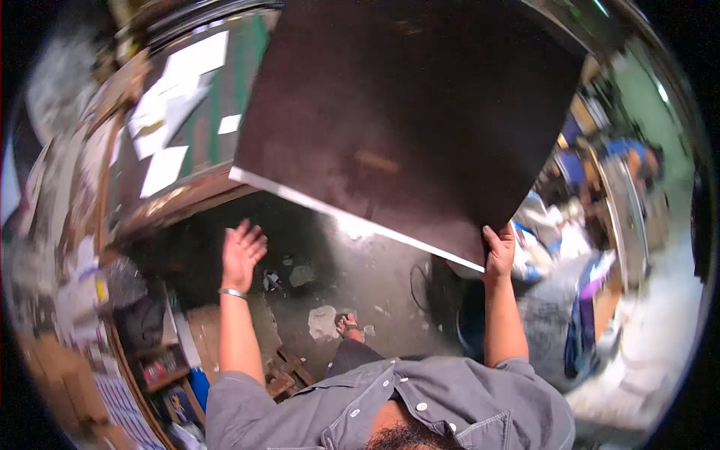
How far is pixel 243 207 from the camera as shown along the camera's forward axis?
1289 mm

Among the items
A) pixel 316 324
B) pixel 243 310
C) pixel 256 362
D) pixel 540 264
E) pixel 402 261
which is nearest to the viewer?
pixel 256 362

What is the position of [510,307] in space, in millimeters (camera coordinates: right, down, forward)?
(291, 153, 341)

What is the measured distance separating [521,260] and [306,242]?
106.6 cm

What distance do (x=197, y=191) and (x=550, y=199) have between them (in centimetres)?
213.8

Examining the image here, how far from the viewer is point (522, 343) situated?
0.311 m

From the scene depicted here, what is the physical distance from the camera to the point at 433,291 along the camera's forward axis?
1.270 metres

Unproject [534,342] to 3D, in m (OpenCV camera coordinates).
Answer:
(0.675, 0.436, 0.585)

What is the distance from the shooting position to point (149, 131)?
531 mm

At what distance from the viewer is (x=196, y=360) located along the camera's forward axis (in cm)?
94.2

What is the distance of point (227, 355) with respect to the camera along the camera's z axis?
349 millimetres

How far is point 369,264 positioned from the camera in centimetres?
132.5

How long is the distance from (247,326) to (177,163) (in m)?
0.553

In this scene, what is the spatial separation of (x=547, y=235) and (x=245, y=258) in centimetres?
109.0

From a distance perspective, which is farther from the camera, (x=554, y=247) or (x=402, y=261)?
(x=402, y=261)

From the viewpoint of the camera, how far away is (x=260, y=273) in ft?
3.996

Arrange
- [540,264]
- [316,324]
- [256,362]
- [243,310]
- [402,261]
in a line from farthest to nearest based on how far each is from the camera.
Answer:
1. [402,261]
2. [316,324]
3. [540,264]
4. [243,310]
5. [256,362]

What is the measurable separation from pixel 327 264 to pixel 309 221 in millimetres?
265

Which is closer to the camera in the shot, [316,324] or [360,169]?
[360,169]

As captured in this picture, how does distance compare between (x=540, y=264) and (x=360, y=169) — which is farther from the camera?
(x=540, y=264)

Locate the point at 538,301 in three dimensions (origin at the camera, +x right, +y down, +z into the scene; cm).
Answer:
(71.1, 29.1, 64.8)

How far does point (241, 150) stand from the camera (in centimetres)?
41.8

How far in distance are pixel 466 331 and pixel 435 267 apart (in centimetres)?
44.7
